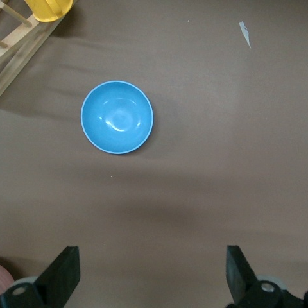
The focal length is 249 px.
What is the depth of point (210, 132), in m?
0.51
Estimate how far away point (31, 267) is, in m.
0.55
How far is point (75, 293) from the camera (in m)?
0.56
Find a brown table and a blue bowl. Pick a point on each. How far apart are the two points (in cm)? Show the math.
Brown table: at (219, 192), depth: about 52.9 cm
Blue bowl: at (116, 117), depth: about 49.5 cm
Difference across the image: about 26.2 cm
Depth difference = 52.9 - 49.5 = 3.4 cm
Total distance = sqrt(difference across the image^2 + depth difference^2) = sqrt(26.2^2 + 3.4^2) = 26.4 cm
